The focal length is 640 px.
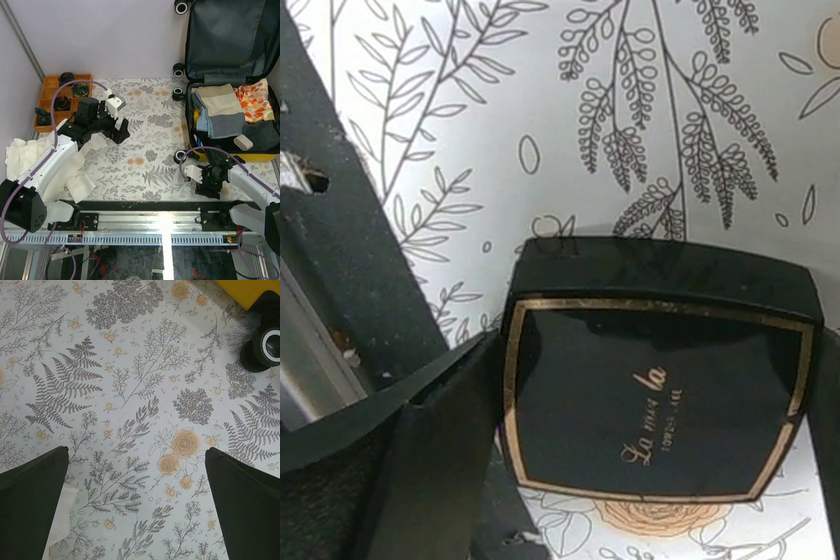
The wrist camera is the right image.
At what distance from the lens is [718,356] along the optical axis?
0.13m

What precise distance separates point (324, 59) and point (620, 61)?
53 millimetres

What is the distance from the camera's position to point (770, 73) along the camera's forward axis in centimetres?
10.9

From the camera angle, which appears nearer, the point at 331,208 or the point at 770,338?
the point at 770,338

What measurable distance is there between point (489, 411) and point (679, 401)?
0.04 m

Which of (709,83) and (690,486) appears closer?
(709,83)

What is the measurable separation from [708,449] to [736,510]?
58mm

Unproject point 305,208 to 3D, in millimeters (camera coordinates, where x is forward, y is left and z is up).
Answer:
(161, 60, 17)

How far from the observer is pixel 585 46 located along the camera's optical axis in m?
0.11

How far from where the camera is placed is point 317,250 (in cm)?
16.9

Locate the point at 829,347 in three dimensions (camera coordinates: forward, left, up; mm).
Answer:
(121, -53, -13)

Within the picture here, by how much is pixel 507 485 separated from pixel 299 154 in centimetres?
12.7

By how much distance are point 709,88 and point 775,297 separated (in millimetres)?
42

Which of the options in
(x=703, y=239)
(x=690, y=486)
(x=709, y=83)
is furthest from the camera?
(x=690, y=486)

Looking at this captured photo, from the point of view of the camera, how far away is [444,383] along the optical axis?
113mm

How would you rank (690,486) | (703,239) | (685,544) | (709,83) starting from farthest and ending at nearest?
(685,544)
(690,486)
(703,239)
(709,83)

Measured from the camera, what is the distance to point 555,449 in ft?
0.48

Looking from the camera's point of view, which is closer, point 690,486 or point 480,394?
point 480,394

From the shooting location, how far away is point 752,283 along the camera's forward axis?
0.12 m

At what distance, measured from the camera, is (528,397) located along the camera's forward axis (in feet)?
0.45

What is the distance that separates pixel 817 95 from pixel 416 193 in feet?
0.26

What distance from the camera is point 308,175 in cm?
15.6

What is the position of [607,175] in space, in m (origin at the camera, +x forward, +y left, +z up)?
(0.126, -0.009, 0.021)
